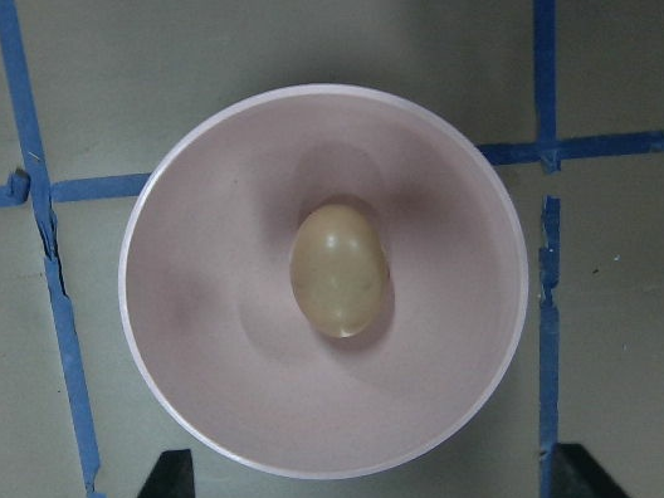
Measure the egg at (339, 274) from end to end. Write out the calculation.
Actual size: about 5.7 cm
Endpoints: (339, 204), (339, 337)
Size in the image = 337 - 204 = 133 px
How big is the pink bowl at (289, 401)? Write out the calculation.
Actual size: about 14.6 cm
Endpoints: (120, 281), (527, 281)
Size in the image = 527 - 120 = 407 px
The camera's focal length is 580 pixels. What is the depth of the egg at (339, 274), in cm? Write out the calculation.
Distance from the camera = focal length * actual size / size in the image = 580 * 5.7 / 133 = 24.9 cm
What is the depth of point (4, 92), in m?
0.261
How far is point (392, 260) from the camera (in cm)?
27.1
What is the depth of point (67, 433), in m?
0.297
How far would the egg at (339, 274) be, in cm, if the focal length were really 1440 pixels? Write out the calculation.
Distance from the camera = focal length * actual size / size in the image = 1440 * 5.7 / 133 = 61.7 cm
